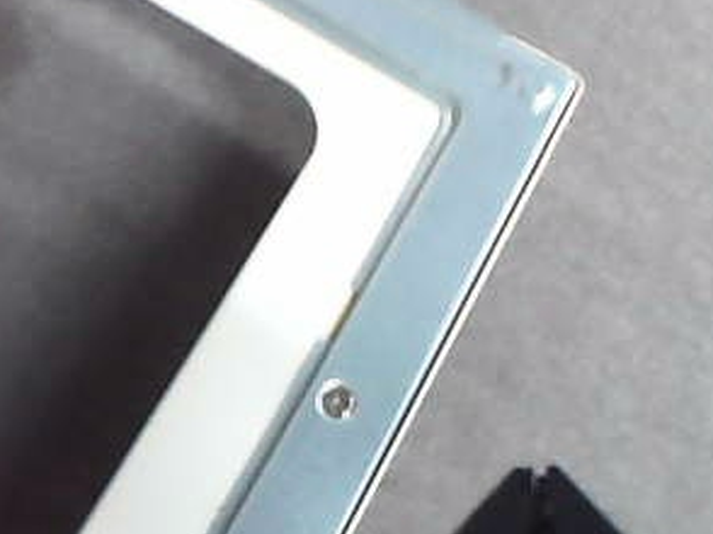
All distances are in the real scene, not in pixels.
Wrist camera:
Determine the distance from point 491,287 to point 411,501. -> 5.6 cm.
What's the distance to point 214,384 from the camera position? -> 21.4 cm.
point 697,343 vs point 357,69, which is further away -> Point 697,343.
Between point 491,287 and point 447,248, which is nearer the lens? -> Point 447,248.
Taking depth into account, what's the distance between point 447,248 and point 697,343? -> 9.6 cm.
